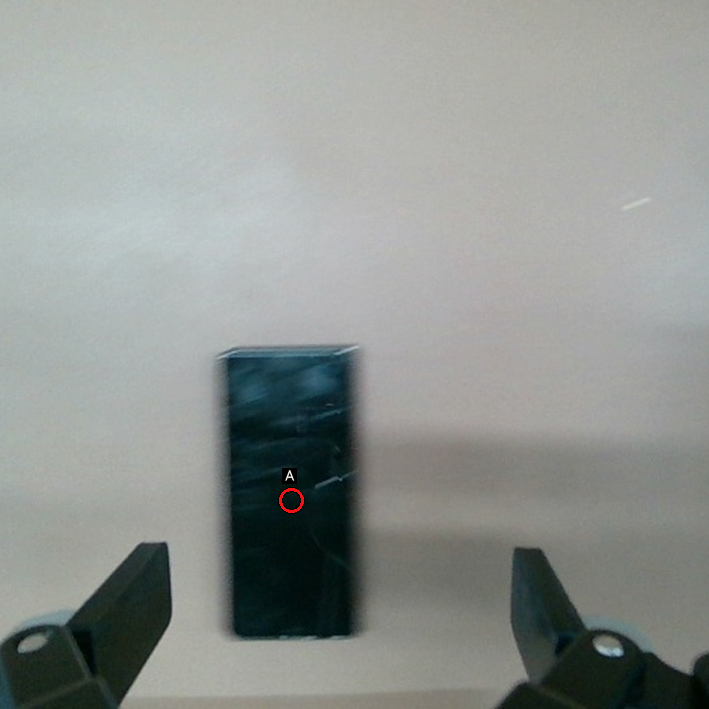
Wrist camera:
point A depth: 32.3 centimetres.
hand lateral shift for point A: Left 4.0 centimetres.
